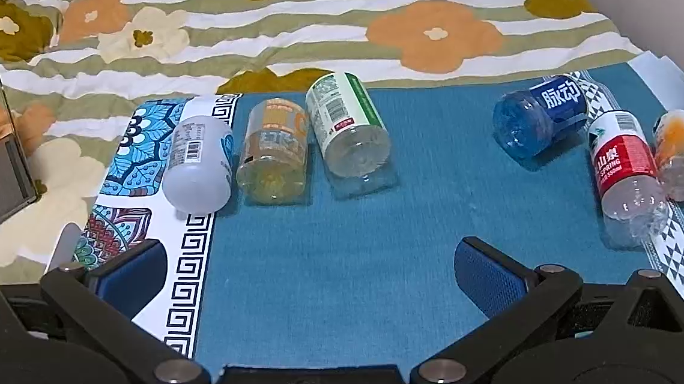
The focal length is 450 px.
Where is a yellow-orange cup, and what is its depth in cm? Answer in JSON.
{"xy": [273, 151], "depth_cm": 36.8}
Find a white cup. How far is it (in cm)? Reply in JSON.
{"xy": [198, 161], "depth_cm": 36.4}
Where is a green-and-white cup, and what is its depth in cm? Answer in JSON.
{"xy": [348, 124], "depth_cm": 37.4}
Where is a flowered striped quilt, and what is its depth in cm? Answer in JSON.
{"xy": [320, 13], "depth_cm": 99.3}
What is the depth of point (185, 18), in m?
1.07
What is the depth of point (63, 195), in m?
0.67
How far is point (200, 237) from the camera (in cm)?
37.8
